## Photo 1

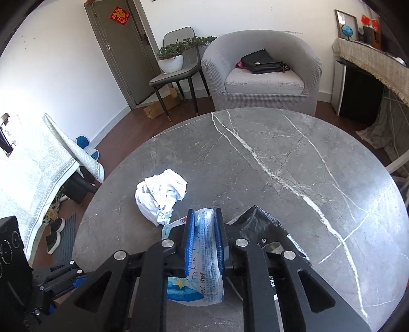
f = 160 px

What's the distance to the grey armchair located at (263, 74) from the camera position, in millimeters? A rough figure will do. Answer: 792 millimeters
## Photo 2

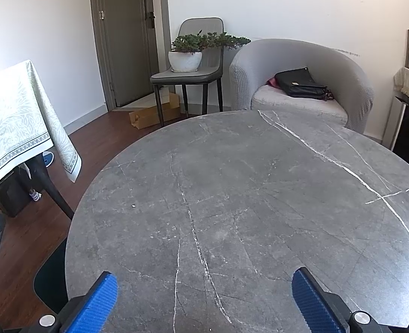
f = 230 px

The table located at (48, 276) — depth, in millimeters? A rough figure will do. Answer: 421 millimeters
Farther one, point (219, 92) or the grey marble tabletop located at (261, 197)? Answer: Point (219, 92)
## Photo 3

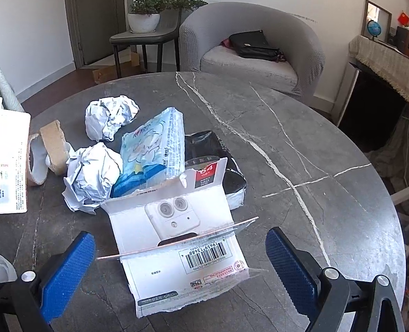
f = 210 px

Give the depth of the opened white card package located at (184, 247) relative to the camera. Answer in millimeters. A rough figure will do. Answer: 122 millimeters
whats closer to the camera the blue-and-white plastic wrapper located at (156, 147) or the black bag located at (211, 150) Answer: The blue-and-white plastic wrapper
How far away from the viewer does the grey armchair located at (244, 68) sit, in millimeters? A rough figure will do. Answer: 913 millimeters
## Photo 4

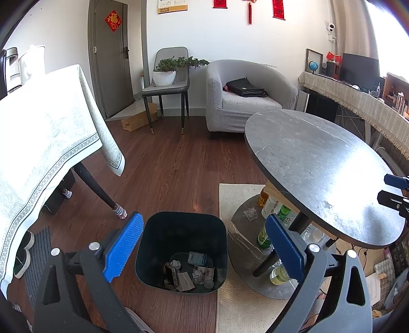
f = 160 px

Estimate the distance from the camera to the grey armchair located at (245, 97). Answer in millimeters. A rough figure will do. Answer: 1138 millimeters
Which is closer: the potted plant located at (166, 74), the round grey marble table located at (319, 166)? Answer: The round grey marble table
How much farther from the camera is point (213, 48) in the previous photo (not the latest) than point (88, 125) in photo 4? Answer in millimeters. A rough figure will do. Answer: 735 millimeters
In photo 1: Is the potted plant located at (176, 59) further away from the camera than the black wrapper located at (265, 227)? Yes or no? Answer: Yes
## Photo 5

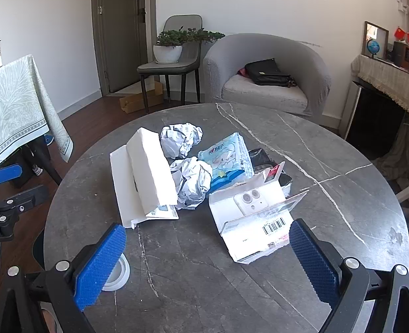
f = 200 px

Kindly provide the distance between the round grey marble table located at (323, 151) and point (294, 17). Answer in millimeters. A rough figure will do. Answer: 1451 millimeters
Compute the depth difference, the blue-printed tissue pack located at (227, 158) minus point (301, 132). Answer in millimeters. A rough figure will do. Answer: -121 millimeters
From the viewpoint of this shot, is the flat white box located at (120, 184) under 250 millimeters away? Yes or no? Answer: Yes
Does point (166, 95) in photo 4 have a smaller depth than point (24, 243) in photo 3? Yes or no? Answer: No
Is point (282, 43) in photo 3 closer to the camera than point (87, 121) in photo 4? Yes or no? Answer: No
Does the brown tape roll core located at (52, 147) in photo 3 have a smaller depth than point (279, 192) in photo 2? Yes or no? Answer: Yes
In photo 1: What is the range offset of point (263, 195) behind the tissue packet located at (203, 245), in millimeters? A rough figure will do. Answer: 54 millimeters
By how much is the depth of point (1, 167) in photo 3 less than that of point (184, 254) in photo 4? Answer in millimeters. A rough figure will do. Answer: 490 millimeters
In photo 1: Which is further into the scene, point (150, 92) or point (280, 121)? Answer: Point (150, 92)
